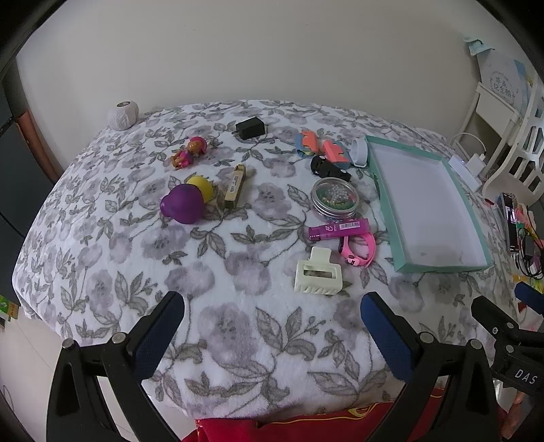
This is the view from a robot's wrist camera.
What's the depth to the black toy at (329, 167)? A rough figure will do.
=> 0.32 metres
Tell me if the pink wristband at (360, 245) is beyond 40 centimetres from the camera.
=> no
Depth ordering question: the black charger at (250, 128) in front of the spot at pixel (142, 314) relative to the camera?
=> no
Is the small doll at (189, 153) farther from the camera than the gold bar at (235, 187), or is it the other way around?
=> the small doll
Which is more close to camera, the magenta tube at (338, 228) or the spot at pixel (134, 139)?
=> the magenta tube at (338, 228)
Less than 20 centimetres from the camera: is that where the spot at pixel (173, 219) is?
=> no
